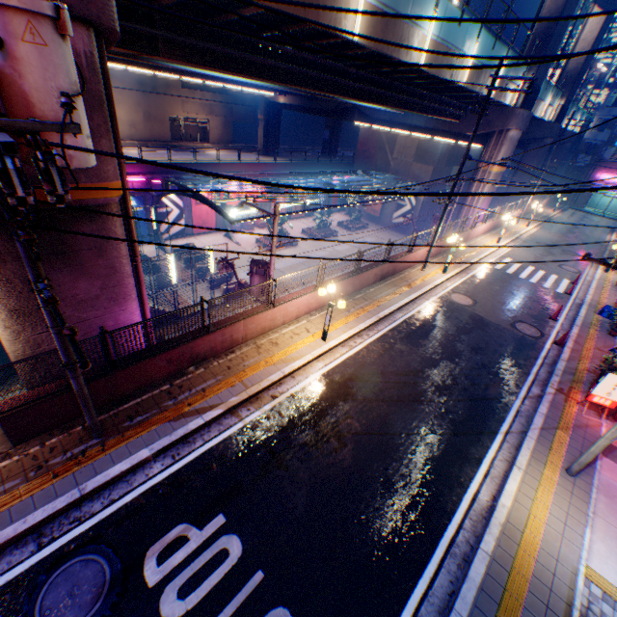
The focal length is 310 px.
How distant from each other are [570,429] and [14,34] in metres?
14.4

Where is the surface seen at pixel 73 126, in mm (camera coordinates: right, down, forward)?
(-2452, -1898, 3223)

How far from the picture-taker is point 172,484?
6.89 meters

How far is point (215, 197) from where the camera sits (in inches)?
1280

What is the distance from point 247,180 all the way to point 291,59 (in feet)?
44.7

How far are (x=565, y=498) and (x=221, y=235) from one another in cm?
3357

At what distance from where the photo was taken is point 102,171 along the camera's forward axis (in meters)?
6.93

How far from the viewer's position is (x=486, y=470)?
8.23 m

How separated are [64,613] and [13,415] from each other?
3809mm

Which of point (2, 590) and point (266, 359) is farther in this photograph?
point (266, 359)

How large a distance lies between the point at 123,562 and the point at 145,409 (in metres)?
3.30

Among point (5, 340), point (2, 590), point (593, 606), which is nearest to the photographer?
point (2, 590)

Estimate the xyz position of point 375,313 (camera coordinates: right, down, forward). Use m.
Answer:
(2.96, 0.23, 13.65)

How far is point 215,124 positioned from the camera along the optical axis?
162 ft

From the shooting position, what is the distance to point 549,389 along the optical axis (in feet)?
36.1

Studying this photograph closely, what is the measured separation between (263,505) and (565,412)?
10.1m

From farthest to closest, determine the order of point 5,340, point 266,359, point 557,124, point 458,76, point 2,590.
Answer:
point 557,124, point 458,76, point 266,359, point 5,340, point 2,590

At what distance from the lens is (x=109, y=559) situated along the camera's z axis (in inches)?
223

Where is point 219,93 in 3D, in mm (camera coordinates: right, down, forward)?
(-13947, -33549, 48250)

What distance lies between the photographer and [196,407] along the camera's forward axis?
8391 millimetres

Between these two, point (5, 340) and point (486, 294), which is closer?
point (5, 340)

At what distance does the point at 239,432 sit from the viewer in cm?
818

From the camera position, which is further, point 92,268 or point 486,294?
point 486,294
